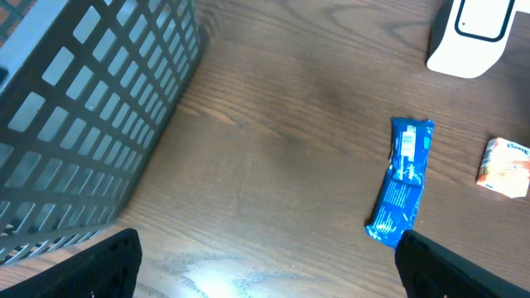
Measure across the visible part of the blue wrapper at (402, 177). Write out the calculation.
Physical span ≈ 18.8 cm
Edges: (386, 244), (416, 120)
Apparent span = √((416 − 386)² + (244 − 120)²) = 128 px
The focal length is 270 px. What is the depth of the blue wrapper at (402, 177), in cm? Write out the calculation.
Depth = focal length × physical span ÷ apparent span = 270 × 18.8 ÷ 128 = 39.7 cm
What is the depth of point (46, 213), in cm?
22.4
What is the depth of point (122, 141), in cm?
29.2
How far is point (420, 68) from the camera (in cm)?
45.1
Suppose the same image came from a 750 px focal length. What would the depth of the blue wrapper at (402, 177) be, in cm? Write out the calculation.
Depth = focal length × physical span ÷ apparent span = 750 × 18.8 ÷ 128 = 110.2 cm
